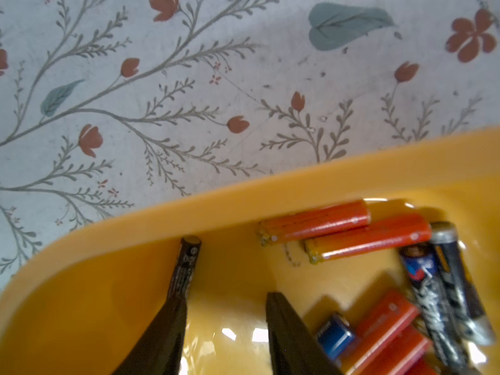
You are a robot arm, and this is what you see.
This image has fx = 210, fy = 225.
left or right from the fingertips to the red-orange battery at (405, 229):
right
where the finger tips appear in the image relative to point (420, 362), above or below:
above
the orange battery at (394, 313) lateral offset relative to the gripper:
right by 62 mm
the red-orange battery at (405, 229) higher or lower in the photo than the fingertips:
higher
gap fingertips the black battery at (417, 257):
76 mm
